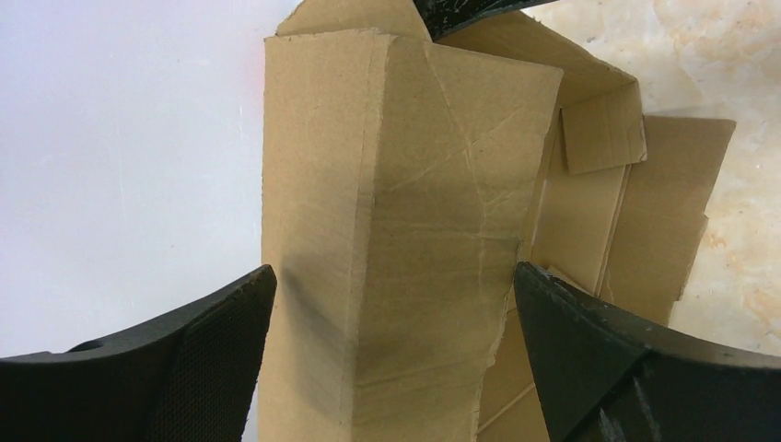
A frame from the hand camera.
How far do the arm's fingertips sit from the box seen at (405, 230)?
34 mm
